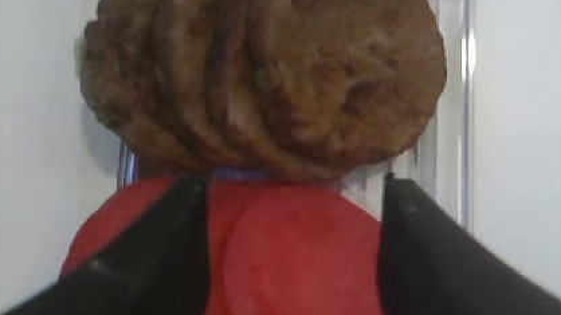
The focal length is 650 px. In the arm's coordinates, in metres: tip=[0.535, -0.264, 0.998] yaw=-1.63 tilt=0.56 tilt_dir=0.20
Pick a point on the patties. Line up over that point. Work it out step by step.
Patties: at (266, 55)
Where the gripper would land: (348, 233)
Offset right in the image ~ -0.026 m
Offset up in the image ~ 0.064 m
Image right, in the arm's axes = (cos(yaw), sin(yaw)) = (cos(-1.63), sin(-1.63)) = (-0.059, -0.998)
Image up, in the arm's axes = (-sin(yaw), cos(yaw)) = (0.998, -0.059)
Move = offset right * image right + offset up * image up = -0.026 * (-0.059, -0.998) + 0.064 * (0.998, -0.059) = (0.065, 0.022) m
Goal = tip + move = (0.535, -0.264) + (0.065, 0.022) = (0.600, -0.242) m
Distance to move = sqrt(0.065**2 + 0.022**2) = 0.069 m
Already lined up (within 0.02 m)? 0.069 >= 0.02, so no
